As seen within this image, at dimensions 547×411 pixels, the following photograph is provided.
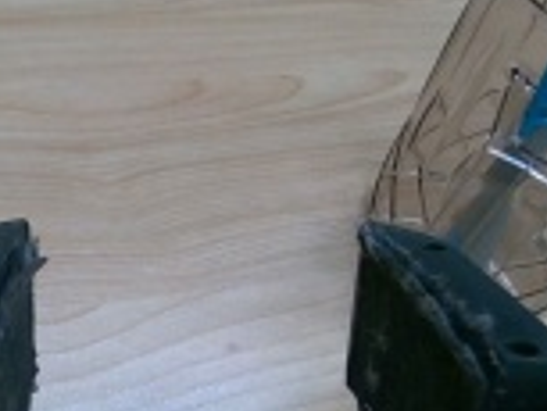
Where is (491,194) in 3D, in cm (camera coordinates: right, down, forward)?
(5.0, -0.2, 19.7)

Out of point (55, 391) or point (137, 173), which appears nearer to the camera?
point (55, 391)

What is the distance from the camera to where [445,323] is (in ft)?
0.281

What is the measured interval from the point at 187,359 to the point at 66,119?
10.2 centimetres

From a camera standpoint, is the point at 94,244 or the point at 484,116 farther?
the point at 94,244

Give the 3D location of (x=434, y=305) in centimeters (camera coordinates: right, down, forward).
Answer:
(1.7, 1.1, 8.9)

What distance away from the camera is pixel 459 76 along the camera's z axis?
222 millimetres

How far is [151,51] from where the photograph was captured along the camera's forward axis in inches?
12.17

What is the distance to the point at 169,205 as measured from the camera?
0.844 feet

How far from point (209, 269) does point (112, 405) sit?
0.190ft

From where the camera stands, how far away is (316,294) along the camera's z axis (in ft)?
0.826

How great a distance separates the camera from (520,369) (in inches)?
2.99

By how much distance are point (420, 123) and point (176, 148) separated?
0.272ft

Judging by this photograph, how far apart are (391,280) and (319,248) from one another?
0.555 feet

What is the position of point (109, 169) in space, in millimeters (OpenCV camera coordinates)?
(-56, -12, 260)

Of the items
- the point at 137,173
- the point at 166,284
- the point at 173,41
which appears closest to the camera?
the point at 166,284

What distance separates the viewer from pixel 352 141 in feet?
1.009

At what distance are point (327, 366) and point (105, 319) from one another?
0.219 ft

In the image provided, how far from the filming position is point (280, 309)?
0.243m

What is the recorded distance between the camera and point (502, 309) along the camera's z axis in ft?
0.283

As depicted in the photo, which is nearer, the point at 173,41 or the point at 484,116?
the point at 484,116

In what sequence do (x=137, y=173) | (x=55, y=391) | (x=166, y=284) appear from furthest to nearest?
1. (x=137, y=173)
2. (x=166, y=284)
3. (x=55, y=391)

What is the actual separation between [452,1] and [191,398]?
0.263 meters
